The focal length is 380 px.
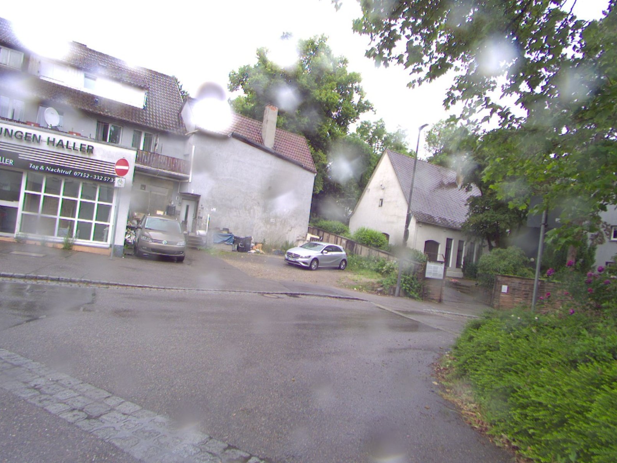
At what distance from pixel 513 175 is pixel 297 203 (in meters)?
21.6

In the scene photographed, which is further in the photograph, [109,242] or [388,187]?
[388,187]

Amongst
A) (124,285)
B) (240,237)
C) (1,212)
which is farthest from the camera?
(240,237)

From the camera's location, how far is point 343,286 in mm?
17353

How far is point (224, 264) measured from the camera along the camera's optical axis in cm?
1685

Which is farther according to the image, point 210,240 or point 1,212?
point 210,240

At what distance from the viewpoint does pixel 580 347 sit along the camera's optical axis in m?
3.99

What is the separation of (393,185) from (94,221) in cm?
2517

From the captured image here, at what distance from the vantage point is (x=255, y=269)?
669 inches

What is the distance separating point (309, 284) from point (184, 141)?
14.6 meters

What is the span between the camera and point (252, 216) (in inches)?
1052

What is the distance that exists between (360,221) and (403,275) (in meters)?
17.7

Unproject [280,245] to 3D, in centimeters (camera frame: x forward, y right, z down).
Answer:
(2771, -205, 104)

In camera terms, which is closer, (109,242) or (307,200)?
(109,242)

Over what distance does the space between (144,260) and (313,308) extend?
770 cm

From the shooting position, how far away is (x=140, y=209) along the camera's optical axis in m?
24.1

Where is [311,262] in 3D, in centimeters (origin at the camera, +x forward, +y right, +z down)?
(1982, 16, 156)

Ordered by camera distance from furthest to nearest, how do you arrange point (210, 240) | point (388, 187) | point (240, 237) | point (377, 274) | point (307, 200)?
1. point (388, 187)
2. point (307, 200)
3. point (240, 237)
4. point (210, 240)
5. point (377, 274)

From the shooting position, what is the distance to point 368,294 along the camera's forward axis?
1678cm

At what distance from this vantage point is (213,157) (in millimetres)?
25208

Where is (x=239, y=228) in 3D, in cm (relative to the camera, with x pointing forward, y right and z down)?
(2626, -476, -21)

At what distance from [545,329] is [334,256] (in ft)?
53.2

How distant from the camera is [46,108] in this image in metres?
21.5
